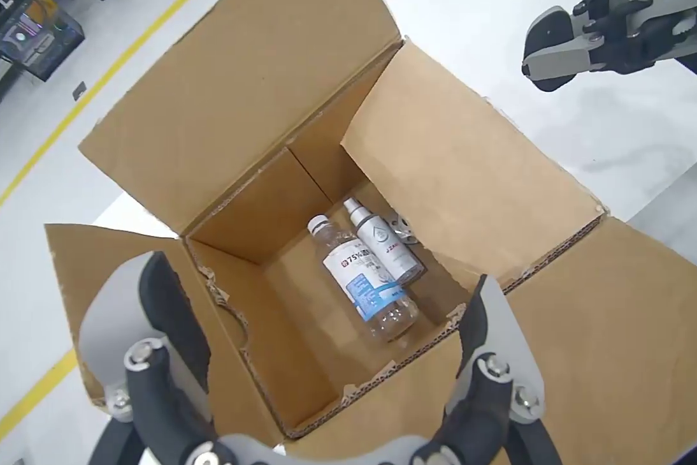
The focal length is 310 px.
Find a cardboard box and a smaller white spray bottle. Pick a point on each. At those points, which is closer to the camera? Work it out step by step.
Cardboard box: pixel (248, 81), depth ~ 28.7 cm
Smaller white spray bottle: pixel (384, 245), depth ~ 37.3 cm
Compare the depths: 28.7 < 37.3
Closer: cardboard box
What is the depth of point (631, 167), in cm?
33.6
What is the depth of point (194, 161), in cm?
30.1
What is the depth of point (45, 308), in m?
1.55
